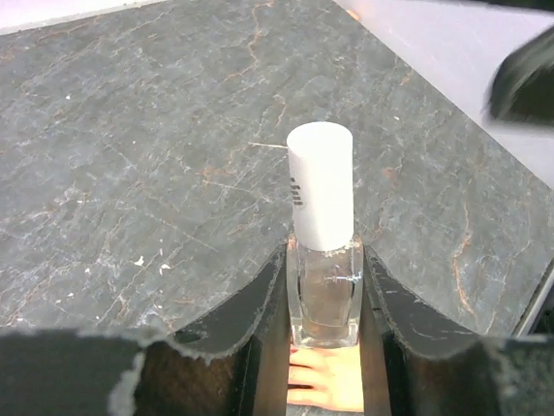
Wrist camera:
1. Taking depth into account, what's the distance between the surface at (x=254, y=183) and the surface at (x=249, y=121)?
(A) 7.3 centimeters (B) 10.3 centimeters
B
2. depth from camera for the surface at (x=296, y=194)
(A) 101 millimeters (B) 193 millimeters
A
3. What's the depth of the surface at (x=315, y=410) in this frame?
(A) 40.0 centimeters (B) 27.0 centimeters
A
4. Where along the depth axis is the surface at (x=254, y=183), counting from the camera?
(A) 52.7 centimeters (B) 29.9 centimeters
A
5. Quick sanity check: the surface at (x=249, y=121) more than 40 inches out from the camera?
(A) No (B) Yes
A
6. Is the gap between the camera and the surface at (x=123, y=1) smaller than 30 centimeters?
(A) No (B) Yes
A
